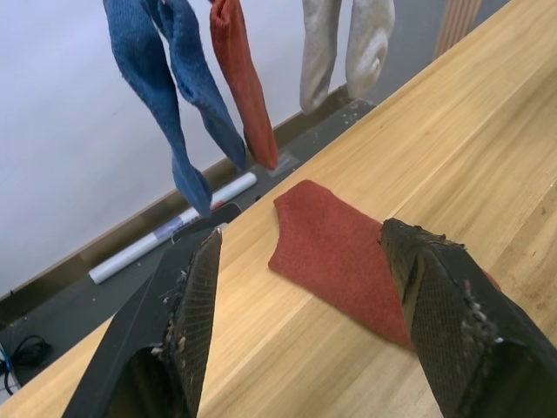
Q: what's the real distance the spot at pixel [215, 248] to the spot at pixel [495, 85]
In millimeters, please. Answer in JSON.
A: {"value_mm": 430}
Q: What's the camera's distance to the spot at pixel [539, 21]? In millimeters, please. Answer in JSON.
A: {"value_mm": 451}
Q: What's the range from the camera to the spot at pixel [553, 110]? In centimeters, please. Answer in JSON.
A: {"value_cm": 35.6}
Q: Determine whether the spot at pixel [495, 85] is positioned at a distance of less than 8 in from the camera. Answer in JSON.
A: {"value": false}
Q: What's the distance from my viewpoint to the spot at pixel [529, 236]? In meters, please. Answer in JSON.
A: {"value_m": 0.268}
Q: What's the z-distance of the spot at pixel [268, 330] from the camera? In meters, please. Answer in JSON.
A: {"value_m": 0.254}
